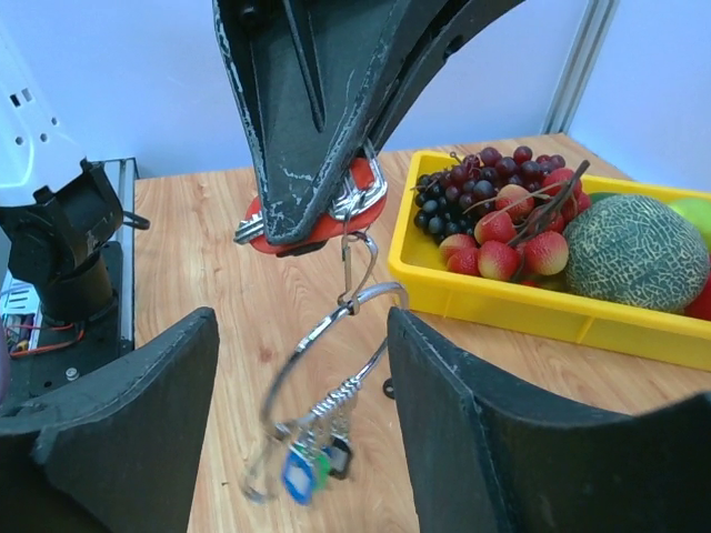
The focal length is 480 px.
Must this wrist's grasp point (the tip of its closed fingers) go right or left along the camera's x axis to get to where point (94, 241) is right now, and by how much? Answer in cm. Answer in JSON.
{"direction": "left", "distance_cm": 19.1}

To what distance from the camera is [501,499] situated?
0.07 metres

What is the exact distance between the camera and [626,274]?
0.43m

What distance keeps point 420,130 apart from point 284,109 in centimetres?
70.1

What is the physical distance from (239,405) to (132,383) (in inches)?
12.75

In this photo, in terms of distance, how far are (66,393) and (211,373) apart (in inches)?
2.08

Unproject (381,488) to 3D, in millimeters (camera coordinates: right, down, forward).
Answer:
(18, 161, 351)

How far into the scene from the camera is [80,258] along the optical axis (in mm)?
357

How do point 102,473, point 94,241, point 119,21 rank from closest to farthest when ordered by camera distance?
point 102,473 → point 94,241 → point 119,21

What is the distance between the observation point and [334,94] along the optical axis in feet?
0.46

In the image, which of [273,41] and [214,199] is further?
[214,199]

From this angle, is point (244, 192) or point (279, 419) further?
point (244, 192)

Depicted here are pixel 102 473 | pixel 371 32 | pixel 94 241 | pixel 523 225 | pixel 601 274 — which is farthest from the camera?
pixel 523 225

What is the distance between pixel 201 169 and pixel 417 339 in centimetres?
67.4

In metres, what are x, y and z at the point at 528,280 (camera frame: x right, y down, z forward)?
(0.167, 0.014, 0.485)

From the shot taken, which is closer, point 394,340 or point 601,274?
point 394,340

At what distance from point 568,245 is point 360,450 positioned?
0.27 metres

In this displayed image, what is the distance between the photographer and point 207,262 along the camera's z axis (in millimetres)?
519

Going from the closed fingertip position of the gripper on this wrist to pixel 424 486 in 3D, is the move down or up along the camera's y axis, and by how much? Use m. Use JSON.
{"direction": "down", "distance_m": 0.032}

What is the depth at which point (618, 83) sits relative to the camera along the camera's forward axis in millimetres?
773

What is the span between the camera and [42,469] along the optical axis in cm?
4.9

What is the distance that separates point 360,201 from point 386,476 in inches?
11.05

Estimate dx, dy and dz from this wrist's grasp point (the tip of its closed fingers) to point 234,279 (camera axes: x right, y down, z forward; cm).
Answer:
(-10.9, -0.3, 35.4)

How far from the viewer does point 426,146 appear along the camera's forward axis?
834 mm

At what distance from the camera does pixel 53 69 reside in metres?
0.56

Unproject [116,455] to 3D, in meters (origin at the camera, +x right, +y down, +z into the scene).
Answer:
(-0.035, 0.028, 0.067)

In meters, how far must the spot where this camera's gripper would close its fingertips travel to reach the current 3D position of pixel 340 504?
0.24
